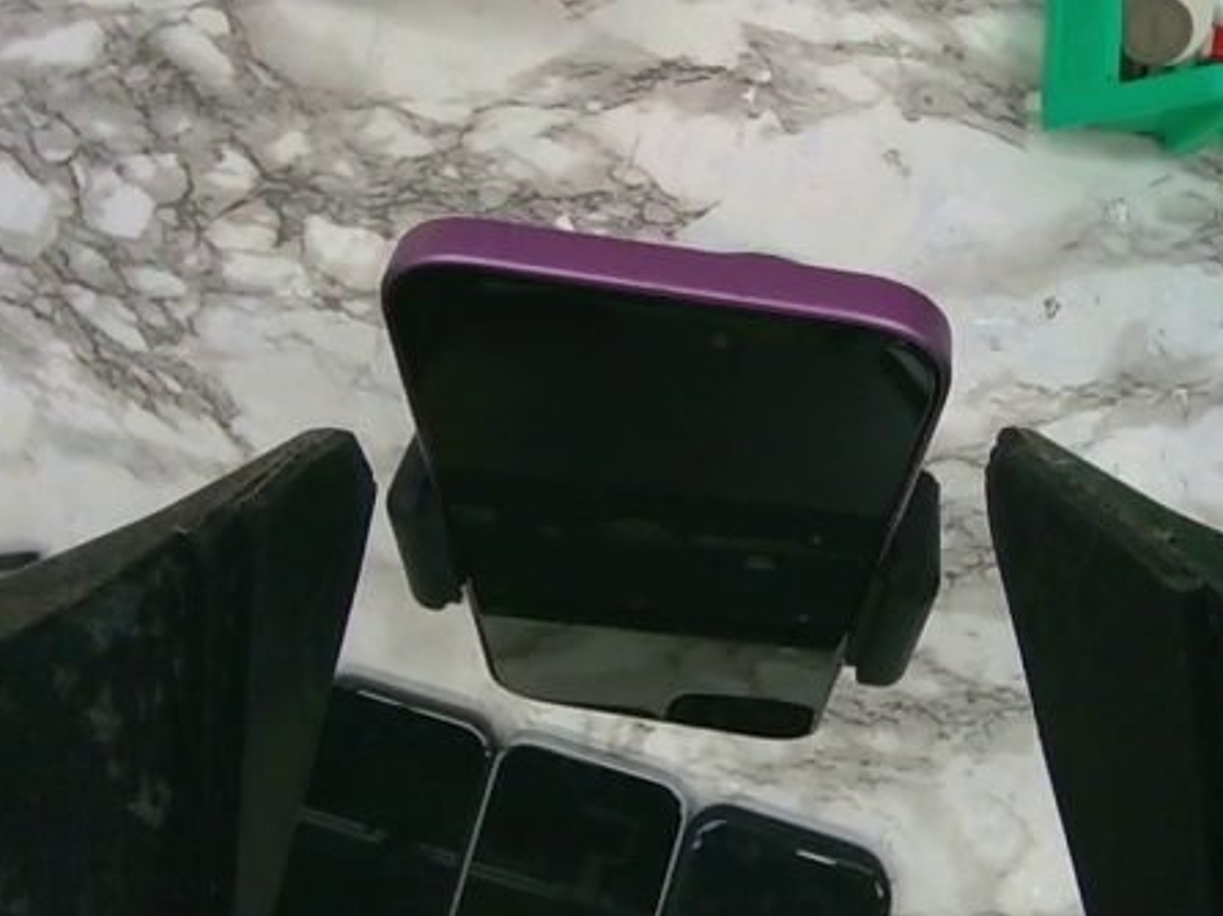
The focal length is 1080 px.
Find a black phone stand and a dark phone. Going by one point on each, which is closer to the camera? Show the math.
Black phone stand: at (898, 610), depth ~ 16.8 cm
Dark phone: at (769, 889), depth ~ 37.6 cm
Comparison: 16.8 < 37.6
Closer to the camera: black phone stand
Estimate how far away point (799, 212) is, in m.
0.409
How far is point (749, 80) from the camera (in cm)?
41.4
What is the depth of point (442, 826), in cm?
38.1
